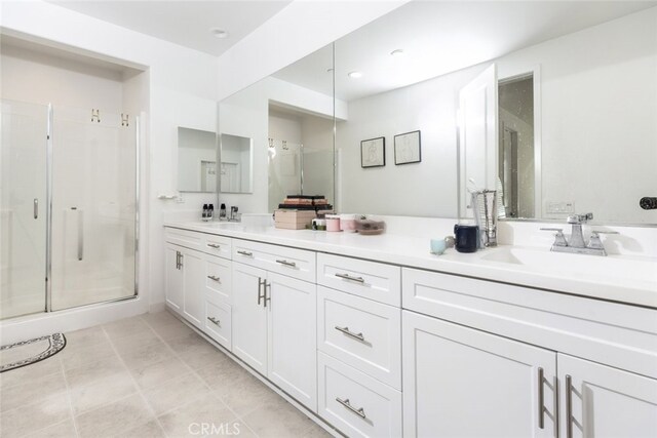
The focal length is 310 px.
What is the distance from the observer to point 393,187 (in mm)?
1900

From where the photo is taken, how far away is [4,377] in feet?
6.03

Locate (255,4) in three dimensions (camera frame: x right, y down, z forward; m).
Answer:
(-0.58, -1.70, 2.47)

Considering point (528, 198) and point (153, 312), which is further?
point (153, 312)

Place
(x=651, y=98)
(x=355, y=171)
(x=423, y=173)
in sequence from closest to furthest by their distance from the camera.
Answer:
(x=651, y=98) < (x=423, y=173) < (x=355, y=171)

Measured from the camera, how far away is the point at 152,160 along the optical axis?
2.99 meters

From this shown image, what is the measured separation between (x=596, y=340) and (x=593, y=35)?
1175 mm

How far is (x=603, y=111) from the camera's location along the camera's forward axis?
1195 mm

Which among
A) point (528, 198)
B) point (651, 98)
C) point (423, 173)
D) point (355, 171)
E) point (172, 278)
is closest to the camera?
point (651, 98)

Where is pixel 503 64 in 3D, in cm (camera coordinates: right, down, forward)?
(81, -72, 144)

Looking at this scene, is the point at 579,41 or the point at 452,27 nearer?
the point at 579,41

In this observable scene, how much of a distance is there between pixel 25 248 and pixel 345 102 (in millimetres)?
2962

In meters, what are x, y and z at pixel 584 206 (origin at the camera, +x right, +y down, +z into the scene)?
(1.03, -0.05, 1.25)

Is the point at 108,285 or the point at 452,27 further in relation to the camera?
the point at 108,285

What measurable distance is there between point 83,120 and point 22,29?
2.49ft

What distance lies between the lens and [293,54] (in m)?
2.46

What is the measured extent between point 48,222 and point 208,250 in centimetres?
166

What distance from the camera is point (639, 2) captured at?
1.11m

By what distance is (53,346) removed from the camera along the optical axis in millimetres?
2273

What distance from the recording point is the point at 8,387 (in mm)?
1754

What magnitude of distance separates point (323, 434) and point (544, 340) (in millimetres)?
1065

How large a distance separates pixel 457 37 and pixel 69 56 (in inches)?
148

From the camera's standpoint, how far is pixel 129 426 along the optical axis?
146 centimetres
